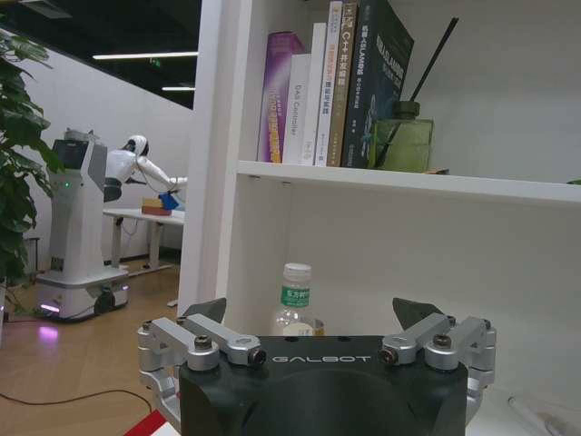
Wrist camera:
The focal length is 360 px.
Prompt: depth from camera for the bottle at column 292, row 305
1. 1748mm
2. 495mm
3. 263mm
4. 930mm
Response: 2. 495mm

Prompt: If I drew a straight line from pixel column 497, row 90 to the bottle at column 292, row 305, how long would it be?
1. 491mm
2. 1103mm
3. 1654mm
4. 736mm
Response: 1. 491mm

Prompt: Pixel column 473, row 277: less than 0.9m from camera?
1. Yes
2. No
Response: 1. Yes

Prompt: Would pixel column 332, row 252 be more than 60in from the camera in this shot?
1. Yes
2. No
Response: 2. No

